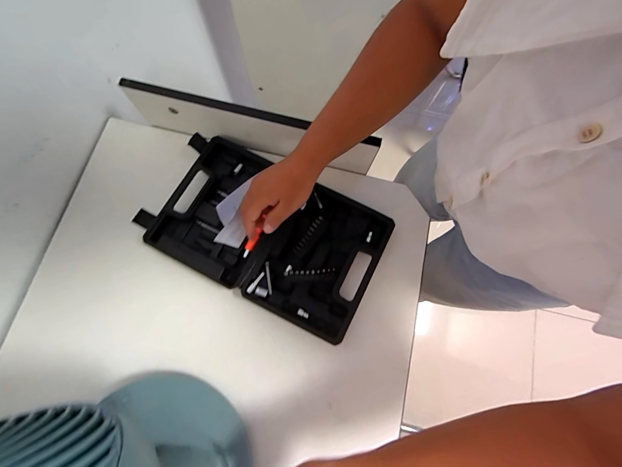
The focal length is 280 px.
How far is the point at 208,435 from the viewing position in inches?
14.41

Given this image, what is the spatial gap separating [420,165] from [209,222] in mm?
500

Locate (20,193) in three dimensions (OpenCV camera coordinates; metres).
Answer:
(-0.434, -0.061, 0.419)

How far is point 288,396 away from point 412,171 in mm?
579

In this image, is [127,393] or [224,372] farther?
[224,372]

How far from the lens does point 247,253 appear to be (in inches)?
17.50

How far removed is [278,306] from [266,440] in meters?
0.175

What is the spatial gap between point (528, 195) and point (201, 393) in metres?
0.460

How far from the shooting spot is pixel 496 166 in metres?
0.223

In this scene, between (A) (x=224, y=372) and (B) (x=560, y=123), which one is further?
(A) (x=224, y=372)

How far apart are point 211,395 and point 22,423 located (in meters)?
0.220

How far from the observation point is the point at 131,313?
0.446m

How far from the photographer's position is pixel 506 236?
0.781 feet

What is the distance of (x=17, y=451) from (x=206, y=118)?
42.4 cm

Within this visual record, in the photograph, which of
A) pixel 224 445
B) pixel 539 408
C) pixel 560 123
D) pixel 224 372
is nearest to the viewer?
pixel 560 123

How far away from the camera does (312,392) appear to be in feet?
1.408

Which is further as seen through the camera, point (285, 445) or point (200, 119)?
point (200, 119)

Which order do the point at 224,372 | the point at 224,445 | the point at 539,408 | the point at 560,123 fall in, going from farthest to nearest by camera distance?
1. the point at 224,372
2. the point at 224,445
3. the point at 539,408
4. the point at 560,123

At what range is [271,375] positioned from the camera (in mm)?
443

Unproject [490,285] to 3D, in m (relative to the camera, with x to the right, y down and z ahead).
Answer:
(0.295, 0.085, 0.461)

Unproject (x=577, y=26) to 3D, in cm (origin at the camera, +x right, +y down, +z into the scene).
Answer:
(14.5, -11.3, 15.3)

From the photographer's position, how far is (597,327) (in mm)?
183

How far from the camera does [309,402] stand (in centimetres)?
42.0
